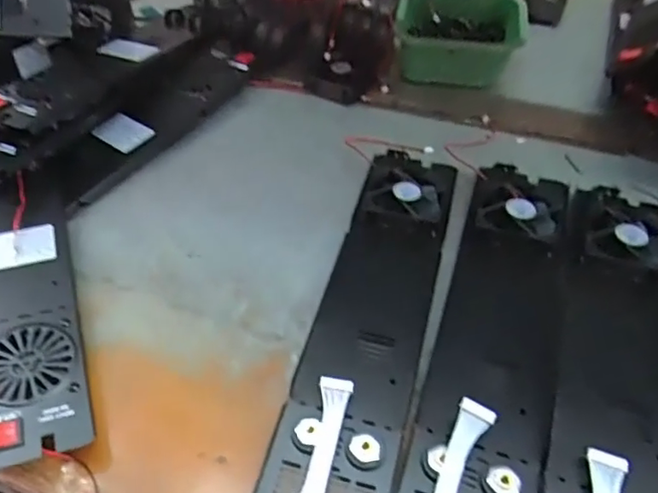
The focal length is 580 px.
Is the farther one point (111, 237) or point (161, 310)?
point (111, 237)

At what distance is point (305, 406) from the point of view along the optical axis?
18.28 inches

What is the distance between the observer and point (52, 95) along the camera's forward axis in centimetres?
66.0

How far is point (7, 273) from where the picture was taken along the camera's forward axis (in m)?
0.541

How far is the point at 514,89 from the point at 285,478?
28.40 inches

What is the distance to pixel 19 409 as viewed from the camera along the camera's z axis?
436mm

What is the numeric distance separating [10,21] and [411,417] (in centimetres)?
69.1

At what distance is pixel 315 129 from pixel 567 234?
0.323m

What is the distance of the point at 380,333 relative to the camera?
0.527 metres

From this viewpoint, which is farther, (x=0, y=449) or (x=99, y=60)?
(x=99, y=60)

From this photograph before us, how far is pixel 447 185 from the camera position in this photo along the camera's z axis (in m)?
0.669

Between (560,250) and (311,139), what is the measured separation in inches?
12.38

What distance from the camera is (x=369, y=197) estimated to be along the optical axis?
631mm

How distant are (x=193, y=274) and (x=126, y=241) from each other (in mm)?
87

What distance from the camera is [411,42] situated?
83.1 cm

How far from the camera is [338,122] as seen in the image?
30.25 inches

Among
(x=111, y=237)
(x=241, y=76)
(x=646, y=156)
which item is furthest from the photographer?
(x=241, y=76)

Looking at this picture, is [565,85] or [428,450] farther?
[565,85]

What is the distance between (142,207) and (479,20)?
0.588 meters

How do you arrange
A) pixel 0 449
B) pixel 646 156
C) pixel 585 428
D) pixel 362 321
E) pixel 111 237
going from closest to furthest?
pixel 0 449 → pixel 585 428 → pixel 362 321 → pixel 111 237 → pixel 646 156

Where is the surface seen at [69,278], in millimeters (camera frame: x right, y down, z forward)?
(-259, 32, 544)

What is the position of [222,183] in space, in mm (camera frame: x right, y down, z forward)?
(-128, -73, 672)

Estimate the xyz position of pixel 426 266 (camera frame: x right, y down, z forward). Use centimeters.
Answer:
(9.3, 2.1, 58.5)
